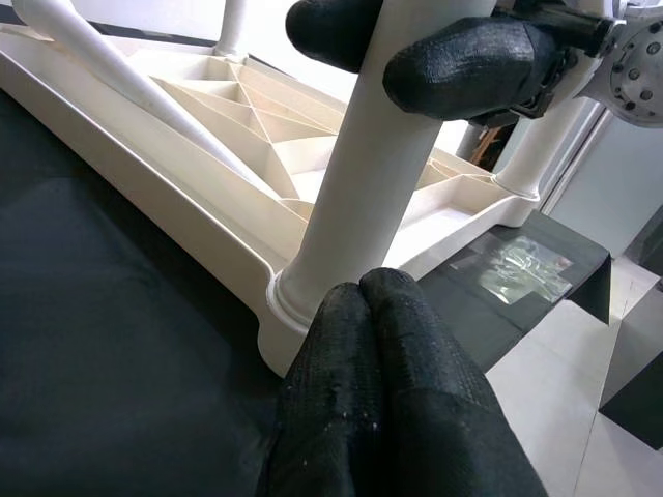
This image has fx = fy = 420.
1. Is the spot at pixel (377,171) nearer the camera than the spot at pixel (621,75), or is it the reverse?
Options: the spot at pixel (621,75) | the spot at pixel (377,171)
the spot at pixel (377,171)
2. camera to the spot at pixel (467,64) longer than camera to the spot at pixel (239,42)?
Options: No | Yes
No
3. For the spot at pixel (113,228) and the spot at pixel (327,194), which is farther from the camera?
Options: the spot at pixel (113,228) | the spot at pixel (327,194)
the spot at pixel (113,228)
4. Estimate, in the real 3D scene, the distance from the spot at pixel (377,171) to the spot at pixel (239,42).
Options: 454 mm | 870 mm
454 mm
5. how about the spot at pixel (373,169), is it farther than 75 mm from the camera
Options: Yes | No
Yes
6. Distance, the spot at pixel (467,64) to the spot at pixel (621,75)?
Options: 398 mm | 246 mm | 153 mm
153 mm
